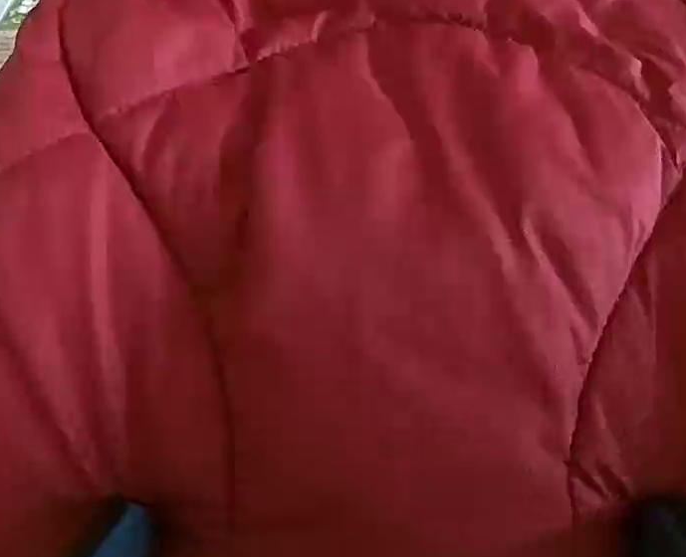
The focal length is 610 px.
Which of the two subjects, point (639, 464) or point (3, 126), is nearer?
point (639, 464)

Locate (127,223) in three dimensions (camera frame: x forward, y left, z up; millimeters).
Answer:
(114, 42, 11)

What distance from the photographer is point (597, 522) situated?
0.091 metres

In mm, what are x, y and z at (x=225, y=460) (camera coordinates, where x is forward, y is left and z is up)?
(96, 20, -29)

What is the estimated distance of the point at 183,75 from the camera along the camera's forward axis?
13.2cm

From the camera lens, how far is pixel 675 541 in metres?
0.081

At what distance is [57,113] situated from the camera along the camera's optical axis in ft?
0.419

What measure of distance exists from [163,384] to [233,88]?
0.065 m

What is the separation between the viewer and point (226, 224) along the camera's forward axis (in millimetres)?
111

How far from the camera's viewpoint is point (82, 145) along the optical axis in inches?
4.86

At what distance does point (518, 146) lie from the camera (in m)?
0.115

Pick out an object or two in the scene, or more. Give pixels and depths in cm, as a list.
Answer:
- puffy red quilted jacket (405, 278): 10.4 cm

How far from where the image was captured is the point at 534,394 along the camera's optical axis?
0.095 meters

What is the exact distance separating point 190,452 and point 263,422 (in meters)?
0.014

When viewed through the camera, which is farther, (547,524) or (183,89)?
(183,89)

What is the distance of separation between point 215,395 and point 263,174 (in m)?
0.042

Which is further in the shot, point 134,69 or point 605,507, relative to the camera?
point 134,69

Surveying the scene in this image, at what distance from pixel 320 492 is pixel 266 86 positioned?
83 mm
